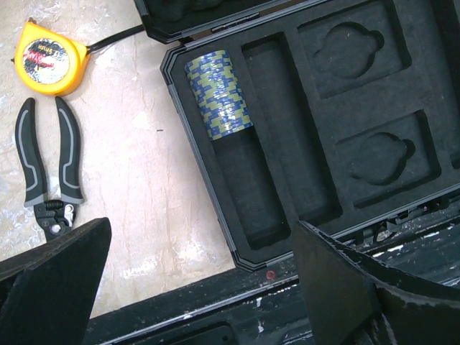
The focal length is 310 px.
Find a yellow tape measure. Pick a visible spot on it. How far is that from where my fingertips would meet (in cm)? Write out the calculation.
Where the fingertips would meet: at (200, 225), depth ≈ 14.8 cm
Yellow tape measure: at (52, 57), depth ≈ 28.0 cm
Forward = object depth − fingertip depth = 28.0 − 14.8 = 13.2 cm
Right of the fingertips ≈ -14.2 cm
Down from the fingertips ≈ -13.0 cm
Total distance = √(forward² + right² + down²) = √(13.2² + (-14.2)² + (-13.0)²) = 23.3 cm
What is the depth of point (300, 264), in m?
0.129
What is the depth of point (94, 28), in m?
0.299
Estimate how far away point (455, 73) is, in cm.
29.9
